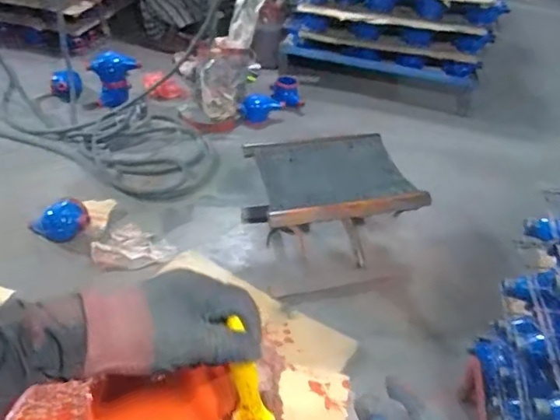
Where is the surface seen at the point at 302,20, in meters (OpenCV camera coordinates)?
(0.075, -0.644, 1.711)

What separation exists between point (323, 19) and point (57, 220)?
42.79 inches

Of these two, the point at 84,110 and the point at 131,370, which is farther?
the point at 84,110

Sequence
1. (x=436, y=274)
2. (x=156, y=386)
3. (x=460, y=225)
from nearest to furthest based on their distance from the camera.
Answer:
(x=156, y=386)
(x=436, y=274)
(x=460, y=225)

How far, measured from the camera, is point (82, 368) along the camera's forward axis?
32.5 centimetres

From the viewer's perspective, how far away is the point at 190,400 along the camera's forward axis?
58.8 cm

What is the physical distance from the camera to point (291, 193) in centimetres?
101.1

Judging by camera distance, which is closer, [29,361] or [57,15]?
[29,361]

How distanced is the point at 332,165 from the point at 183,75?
0.902 m

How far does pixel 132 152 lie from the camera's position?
1438 mm

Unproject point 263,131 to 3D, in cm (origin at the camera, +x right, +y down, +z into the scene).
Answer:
(-5.4, -25.4, 161.9)

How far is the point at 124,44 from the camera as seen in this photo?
2000 millimetres

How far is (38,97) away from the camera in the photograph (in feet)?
5.212

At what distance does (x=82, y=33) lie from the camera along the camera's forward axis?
6.344 feet

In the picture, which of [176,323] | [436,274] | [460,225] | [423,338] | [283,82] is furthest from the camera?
[283,82]

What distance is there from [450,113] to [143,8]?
1202 mm

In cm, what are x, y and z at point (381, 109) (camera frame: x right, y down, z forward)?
(35.4, -35.1, 175.5)

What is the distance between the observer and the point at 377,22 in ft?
5.378

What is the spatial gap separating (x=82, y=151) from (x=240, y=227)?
1.792 feet

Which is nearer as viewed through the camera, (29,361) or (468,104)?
(29,361)

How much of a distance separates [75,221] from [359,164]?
63.9cm

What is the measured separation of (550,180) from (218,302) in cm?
149.5

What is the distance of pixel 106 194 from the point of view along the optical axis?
126.2 centimetres
